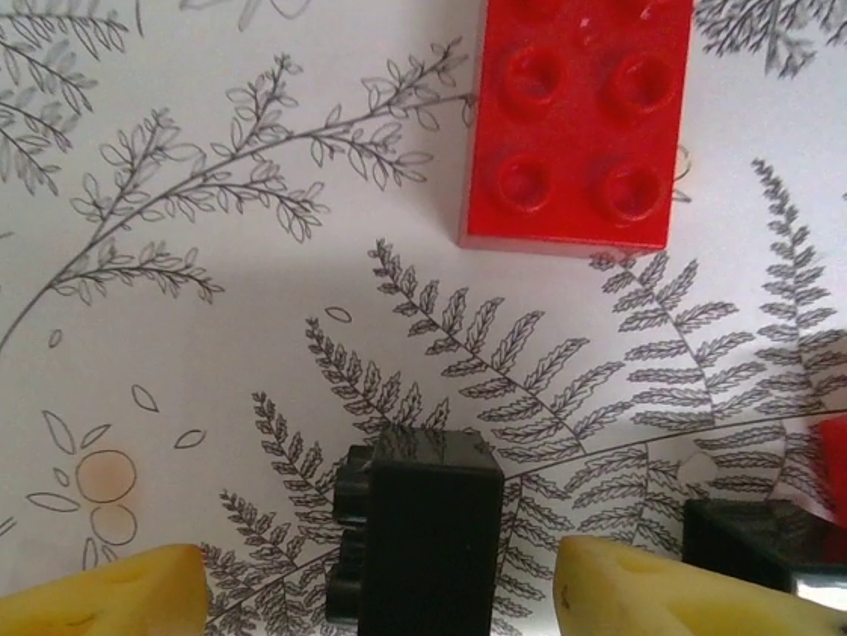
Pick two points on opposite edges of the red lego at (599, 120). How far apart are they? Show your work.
Actual size ≈ 3.2 cm
Edges: (475, 108), (679, 129)
Size in the image = √((679 − 475)² + (129 − 108)²) = 205 px
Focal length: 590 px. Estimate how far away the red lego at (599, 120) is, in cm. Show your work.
Distance from the camera = focal length × actual size / size in the image = 590 × 3.2 / 205 = 9.2 cm
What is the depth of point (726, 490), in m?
0.111
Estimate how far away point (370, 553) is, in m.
0.084
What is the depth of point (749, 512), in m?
0.103
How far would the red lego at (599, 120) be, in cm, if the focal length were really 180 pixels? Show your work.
Distance from the camera = focal length × actual size / size in the image = 180 × 3.2 / 205 = 2.8 cm
